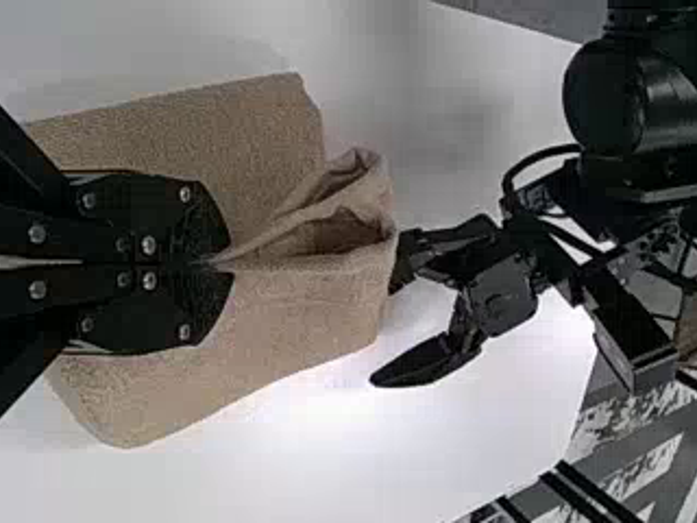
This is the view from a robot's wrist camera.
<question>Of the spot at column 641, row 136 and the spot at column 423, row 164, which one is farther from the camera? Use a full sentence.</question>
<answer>Measured from the camera, the farther of the spot at column 423, row 164 and the spot at column 641, row 136 is the spot at column 423, row 164.</answer>
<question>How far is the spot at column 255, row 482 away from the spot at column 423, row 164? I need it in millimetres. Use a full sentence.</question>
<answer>In the real scene, the spot at column 255, row 482 and the spot at column 423, row 164 are separated by 314 millimeters, point to point.</answer>
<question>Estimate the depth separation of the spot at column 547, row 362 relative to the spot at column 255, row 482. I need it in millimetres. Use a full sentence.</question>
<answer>Subtracting the depth of the spot at column 255, row 482 from that of the spot at column 547, row 362 gives 183 millimeters.</answer>
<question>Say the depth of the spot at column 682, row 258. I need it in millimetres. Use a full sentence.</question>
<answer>The spot at column 682, row 258 is at a depth of 2238 millimeters.</answer>
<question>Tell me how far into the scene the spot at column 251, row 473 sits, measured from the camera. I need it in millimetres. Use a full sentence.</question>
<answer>Measured from the camera, the spot at column 251, row 473 is 418 millimeters away.</answer>
